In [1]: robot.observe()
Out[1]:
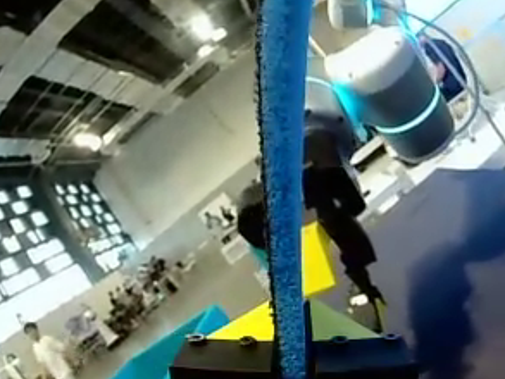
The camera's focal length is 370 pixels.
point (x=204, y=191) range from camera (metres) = 8.69
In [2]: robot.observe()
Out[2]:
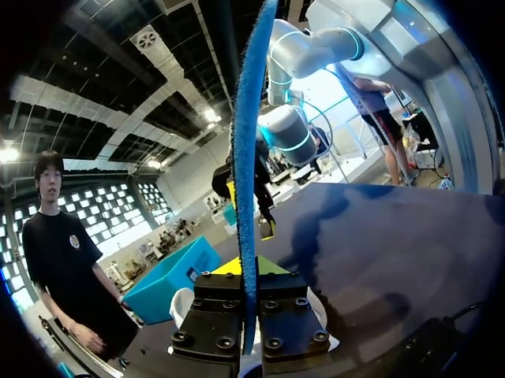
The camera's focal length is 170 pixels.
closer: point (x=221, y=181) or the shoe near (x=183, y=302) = shoe near (x=183, y=302)
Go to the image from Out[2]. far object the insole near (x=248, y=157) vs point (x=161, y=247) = point (x=161, y=247)
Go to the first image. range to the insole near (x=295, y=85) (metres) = 0.06
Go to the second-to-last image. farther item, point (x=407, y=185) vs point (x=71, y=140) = point (x=71, y=140)
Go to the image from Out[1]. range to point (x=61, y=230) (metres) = 8.53
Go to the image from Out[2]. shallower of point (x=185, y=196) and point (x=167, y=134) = point (x=167, y=134)
